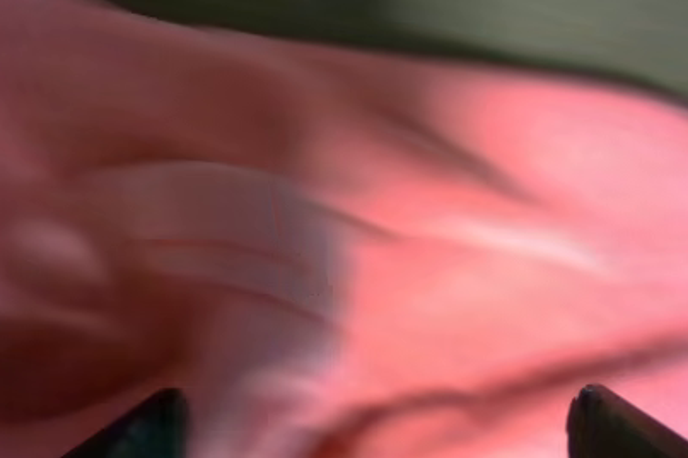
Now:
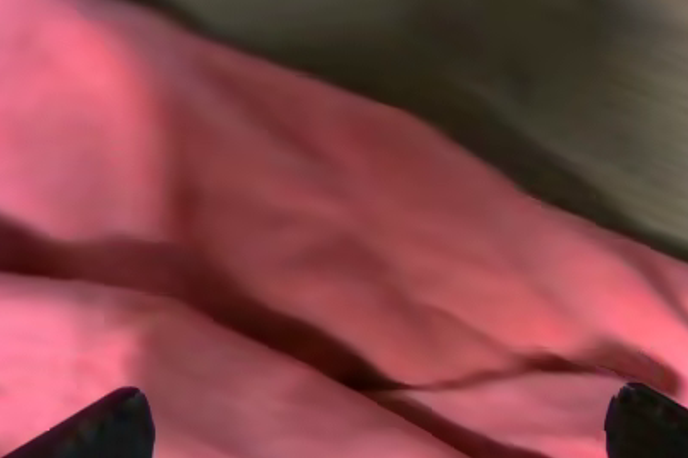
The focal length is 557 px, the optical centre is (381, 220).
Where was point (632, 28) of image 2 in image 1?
out of view
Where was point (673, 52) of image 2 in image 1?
out of view
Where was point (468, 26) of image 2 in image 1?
out of view
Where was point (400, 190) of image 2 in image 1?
out of view
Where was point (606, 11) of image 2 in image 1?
out of view
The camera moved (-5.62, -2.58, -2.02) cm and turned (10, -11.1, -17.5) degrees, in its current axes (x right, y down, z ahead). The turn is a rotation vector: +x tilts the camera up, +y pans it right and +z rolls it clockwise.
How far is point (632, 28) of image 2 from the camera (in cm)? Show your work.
In image 1: out of view, so can't triangulate
Estimated depth ≈ 16.1 cm
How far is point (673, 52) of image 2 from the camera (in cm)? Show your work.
In image 1: out of view, so can't triangulate
Estimated depth ≈ 16.3 cm
